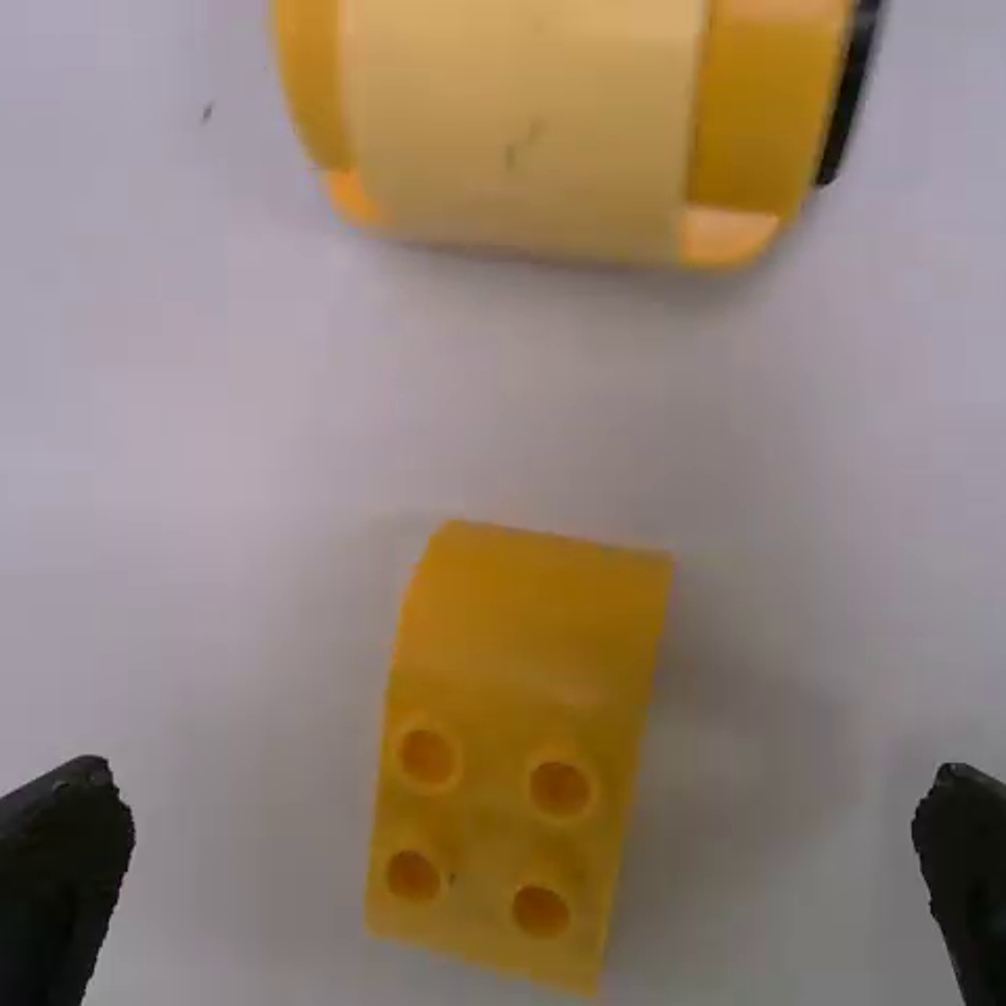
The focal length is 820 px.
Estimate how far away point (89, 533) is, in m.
0.130
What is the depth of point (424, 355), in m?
0.113
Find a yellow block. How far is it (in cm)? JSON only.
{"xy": [518, 701], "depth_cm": 9.4}
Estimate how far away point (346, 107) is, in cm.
8.2
